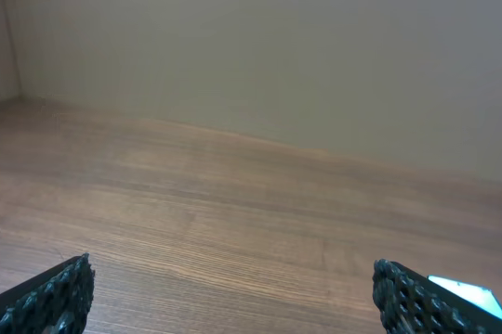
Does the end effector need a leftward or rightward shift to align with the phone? right
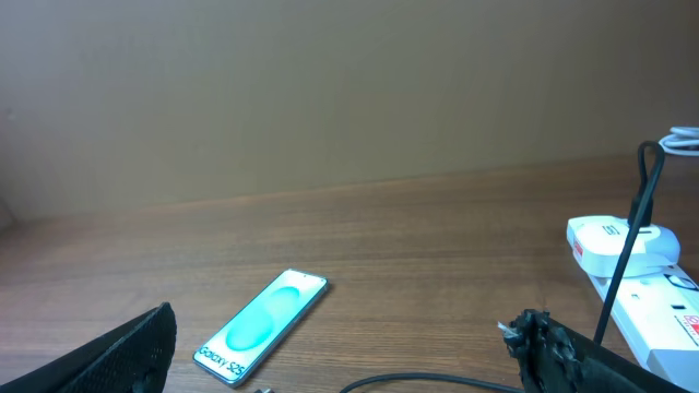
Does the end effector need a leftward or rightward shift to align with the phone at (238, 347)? left
